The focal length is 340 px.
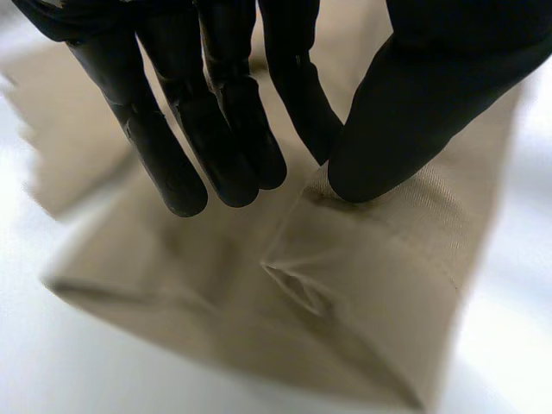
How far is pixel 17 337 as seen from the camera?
0.239 meters

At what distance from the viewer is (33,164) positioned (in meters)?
0.349

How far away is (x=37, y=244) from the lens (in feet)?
0.943

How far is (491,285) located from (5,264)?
37.9cm

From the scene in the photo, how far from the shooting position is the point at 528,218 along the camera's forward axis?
26.4 centimetres

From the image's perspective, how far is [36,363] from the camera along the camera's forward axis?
0.227 m

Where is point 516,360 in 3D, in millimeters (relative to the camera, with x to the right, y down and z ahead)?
(149, 94, 209)

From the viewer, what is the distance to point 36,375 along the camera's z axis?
0.728ft

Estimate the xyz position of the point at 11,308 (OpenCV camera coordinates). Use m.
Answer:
(-0.201, 0.075, 0.254)

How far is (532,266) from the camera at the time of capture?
0.243m

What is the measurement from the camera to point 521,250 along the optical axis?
0.819 ft

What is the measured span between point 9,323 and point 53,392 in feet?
0.233

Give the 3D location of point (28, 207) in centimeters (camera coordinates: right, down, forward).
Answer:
(-23.3, -0.2, 31.5)

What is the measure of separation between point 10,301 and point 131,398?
13.5 centimetres

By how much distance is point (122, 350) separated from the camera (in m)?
0.223

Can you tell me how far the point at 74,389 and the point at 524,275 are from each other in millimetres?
314
